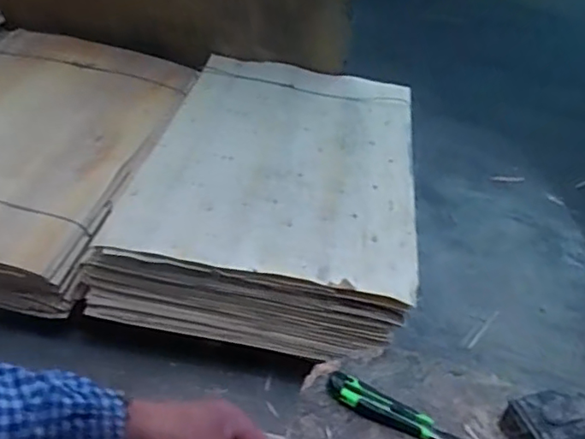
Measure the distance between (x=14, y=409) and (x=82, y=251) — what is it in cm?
105.4

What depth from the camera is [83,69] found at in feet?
6.63

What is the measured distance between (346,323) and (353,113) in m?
0.87

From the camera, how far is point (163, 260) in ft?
4.49

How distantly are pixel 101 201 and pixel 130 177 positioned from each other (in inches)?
4.23

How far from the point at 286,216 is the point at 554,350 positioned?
0.99m

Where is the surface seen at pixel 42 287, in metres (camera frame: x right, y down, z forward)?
(-0.650, 0.178, 1.439)

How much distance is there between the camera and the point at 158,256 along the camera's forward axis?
136.6cm

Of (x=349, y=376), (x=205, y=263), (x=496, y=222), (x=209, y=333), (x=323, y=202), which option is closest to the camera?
(x=349, y=376)

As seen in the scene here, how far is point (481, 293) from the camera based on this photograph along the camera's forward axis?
1.99 metres

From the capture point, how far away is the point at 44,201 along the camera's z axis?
61.36 inches

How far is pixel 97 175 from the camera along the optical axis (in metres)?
1.68

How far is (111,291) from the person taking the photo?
145.8cm

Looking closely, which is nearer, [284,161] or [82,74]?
[284,161]

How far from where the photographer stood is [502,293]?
2015mm

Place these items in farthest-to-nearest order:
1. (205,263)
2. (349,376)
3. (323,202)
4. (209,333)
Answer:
(323,202) → (209,333) → (205,263) → (349,376)

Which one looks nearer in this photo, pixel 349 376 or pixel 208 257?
pixel 349 376

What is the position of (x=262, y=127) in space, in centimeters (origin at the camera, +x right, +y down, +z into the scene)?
(-10.1, -31.4, 191.2)

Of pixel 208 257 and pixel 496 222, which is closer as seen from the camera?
pixel 208 257

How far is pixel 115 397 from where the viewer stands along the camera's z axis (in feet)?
1.48

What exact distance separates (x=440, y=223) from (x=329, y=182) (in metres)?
0.67

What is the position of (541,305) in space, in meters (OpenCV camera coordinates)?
(0.892, 0.309, 1.991)

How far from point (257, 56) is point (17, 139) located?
974mm
